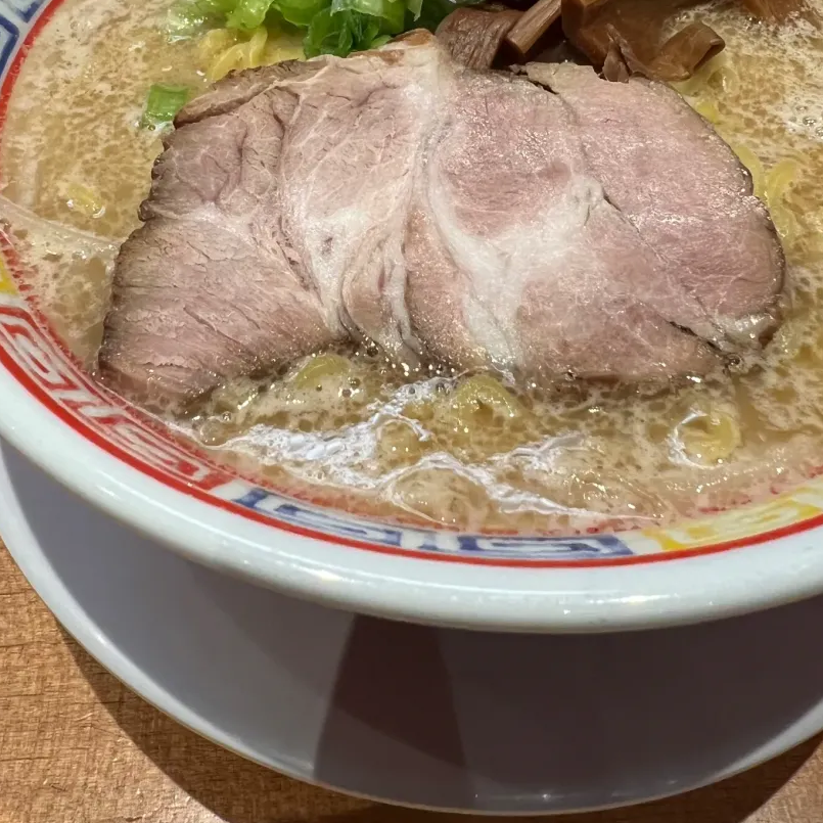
Seen from the camera, of the sliced pork chashu at [441, 227] and the point at [762, 100] the further one is the point at [762, 100].
Judging by eye, the point at [298, 106] is 26 cm from the camera.
distance from the sliced pork chashu at [441, 227] to the point at [298, 106] is roughly 5 cm
In camera coordinates, the point at [666, 479] has a depth of 22 cm.
Measured in 3D, the distance from the point at [551, 189] to the point at [666, 479] is 6 cm.
